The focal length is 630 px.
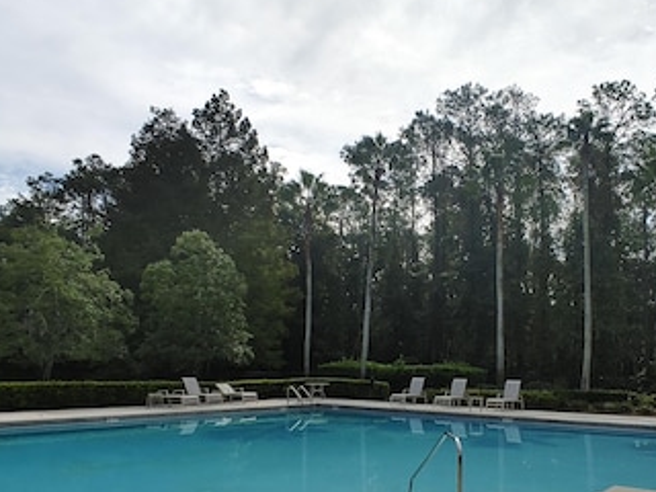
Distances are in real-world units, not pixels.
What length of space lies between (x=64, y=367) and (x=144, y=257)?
539 centimetres

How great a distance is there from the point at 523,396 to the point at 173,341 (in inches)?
447

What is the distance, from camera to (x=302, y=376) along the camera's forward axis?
23543mm

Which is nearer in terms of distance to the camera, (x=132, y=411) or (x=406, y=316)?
(x=132, y=411)

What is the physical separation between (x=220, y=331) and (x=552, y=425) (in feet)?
37.1

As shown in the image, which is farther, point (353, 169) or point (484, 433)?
point (353, 169)

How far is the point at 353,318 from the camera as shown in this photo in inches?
1068

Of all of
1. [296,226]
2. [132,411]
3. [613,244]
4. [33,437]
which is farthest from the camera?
[296,226]

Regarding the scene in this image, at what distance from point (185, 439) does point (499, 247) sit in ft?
42.7

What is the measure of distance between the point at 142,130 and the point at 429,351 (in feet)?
55.9

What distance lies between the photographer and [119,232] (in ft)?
92.2

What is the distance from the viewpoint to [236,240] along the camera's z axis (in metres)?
26.0

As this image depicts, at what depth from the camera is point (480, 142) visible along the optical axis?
1042 inches

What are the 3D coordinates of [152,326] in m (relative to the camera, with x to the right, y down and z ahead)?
(-5.89, 2.82, 22.03)

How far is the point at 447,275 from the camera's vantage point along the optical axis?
83.9 feet

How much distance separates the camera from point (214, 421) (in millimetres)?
15204

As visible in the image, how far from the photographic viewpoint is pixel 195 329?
67.8ft

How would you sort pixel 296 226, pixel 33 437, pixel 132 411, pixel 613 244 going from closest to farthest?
pixel 33 437, pixel 132 411, pixel 613 244, pixel 296 226

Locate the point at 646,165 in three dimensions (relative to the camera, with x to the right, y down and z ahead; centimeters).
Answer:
(954, -240, 1825)

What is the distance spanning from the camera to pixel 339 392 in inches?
796

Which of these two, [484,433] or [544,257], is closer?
[484,433]

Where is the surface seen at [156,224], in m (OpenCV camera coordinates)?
(-7.38, -0.85, 28.67)

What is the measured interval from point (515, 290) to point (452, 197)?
5099 millimetres
